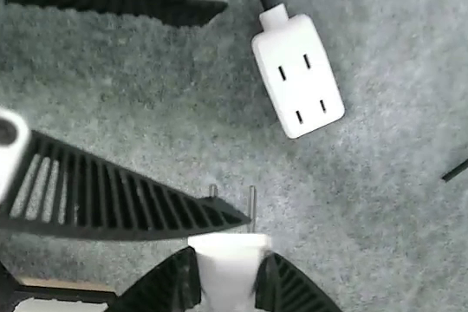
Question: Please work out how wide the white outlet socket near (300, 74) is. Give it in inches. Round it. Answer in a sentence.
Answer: For the white outlet socket near (300, 74), the width is 1 in.

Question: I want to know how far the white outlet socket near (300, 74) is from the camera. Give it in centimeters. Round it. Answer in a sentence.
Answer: The white outlet socket near (300, 74) is at a depth of 18 cm.

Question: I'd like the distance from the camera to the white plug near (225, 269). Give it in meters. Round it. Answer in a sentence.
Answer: The white plug near (225, 269) lies at roughly 0.11 m from the camera.

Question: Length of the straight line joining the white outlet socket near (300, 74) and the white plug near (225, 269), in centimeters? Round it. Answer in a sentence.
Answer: The actual distance between the white outlet socket near (300, 74) and the white plug near (225, 269) is close to 10 cm.

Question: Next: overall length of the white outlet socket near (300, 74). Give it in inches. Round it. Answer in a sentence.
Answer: The estimate for the length of the white outlet socket near (300, 74) is 2 in.

